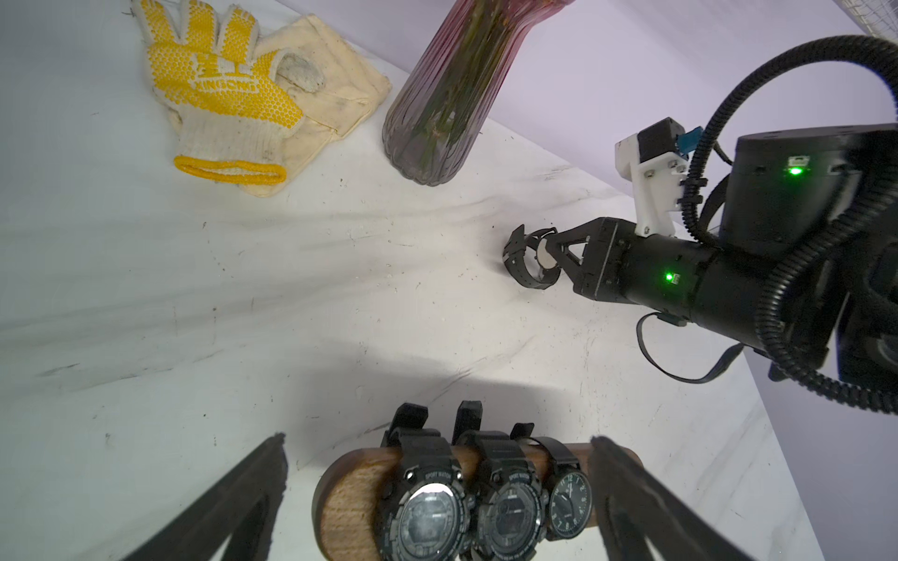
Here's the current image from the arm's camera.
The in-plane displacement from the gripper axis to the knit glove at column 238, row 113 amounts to 0.177 m to the left and 0.082 m up.
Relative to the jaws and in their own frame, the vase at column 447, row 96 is 0.006 m to the right, 0.096 m up and 0.282 m forward.
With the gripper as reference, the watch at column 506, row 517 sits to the right.
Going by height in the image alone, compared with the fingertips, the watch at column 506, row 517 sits lower.
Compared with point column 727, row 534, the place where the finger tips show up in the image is higher.
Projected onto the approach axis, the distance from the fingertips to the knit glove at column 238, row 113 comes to 0.244 m.
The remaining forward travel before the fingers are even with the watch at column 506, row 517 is 0.041 m.
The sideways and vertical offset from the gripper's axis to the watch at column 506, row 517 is 0.037 m to the right and 0.109 m down.
